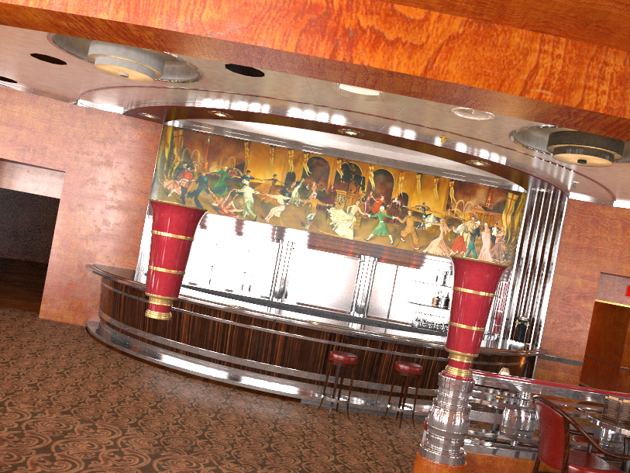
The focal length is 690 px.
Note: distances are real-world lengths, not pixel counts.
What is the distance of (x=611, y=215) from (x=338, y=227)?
4.53 metres

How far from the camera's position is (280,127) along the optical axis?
11.4 meters

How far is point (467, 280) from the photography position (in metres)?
4.33

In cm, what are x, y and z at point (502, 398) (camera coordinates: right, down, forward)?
(159, 137, 574)

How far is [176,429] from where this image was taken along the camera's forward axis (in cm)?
644

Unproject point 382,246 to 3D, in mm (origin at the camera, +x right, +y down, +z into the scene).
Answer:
(1142, 179, 11599)

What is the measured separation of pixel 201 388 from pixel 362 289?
160 inches

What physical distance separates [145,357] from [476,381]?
5.71 metres

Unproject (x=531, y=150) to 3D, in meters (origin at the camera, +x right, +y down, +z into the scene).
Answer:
(2.67, -1.05, 8.42)

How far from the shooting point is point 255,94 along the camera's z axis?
327 inches

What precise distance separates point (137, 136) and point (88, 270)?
2424 mm

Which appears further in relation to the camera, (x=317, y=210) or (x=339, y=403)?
(x=317, y=210)

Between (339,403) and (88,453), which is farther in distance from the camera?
(339,403)

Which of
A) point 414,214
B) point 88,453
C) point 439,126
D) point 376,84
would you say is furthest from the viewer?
point 414,214

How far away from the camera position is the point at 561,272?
11.3m

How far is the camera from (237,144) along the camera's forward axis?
1173cm

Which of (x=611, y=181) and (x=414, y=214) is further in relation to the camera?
(x=414, y=214)

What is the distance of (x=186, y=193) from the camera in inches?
462

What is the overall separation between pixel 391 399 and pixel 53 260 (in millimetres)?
6139

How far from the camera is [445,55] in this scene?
6.83ft

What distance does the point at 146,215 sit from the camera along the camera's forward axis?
11662 millimetres

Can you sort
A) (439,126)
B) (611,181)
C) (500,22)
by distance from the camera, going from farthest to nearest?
1. (611,181)
2. (439,126)
3. (500,22)

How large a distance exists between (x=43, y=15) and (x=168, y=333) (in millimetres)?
7416
